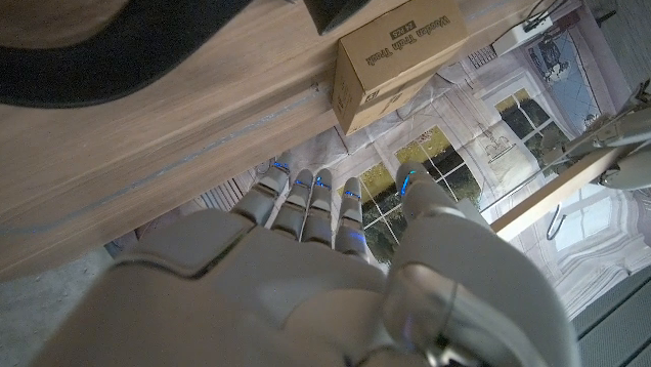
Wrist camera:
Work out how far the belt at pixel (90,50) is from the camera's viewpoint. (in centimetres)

13 centimetres

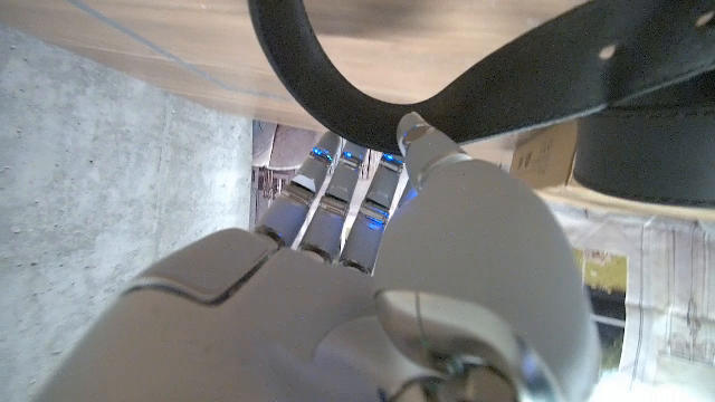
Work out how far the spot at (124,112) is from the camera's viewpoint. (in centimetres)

48 centimetres

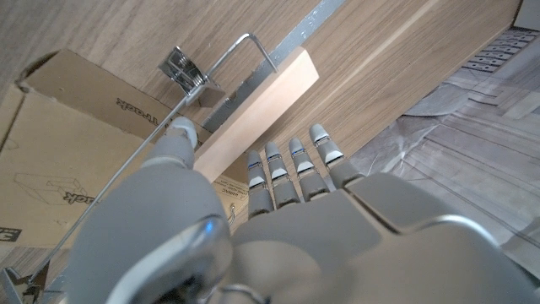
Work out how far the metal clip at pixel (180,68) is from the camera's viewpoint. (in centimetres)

12 centimetres

